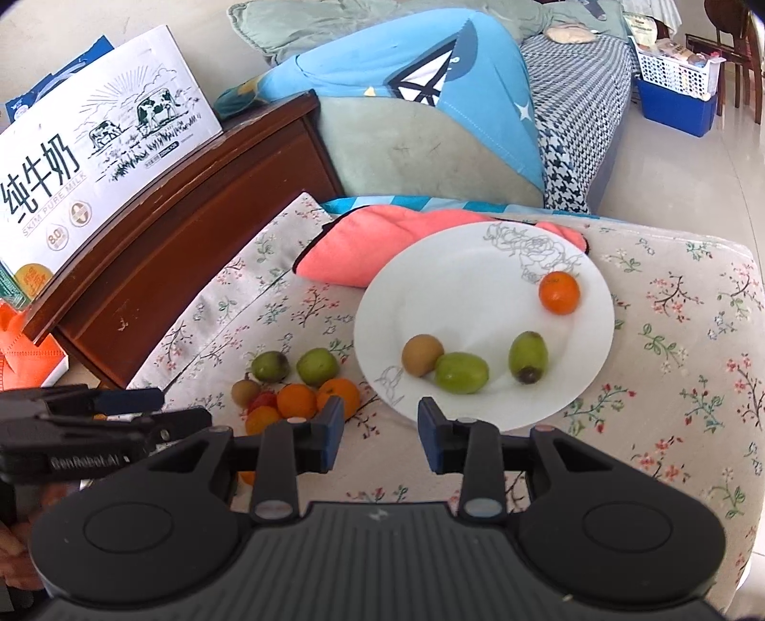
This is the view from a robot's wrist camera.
Q: Judging by the image, how wide do you think the green fruit @ (460,374) is?
[A] 0.04 m
[B] 0.06 m
A: [A]
Q: So which is further, the white plate @ (463,285) or the floral-patterned cloth @ (675,400)?
[A] the floral-patterned cloth
[B] the white plate
A: [B]
Q: Let me know the depth of the green fruit @ (460,374).
[A] 0.10 m
[B] 0.22 m
A: [B]
Q: From the white plate @ (463,285), how far is the green fruit @ (460,374)?
[A] 0.06 m
[B] 0.10 m
A: [B]
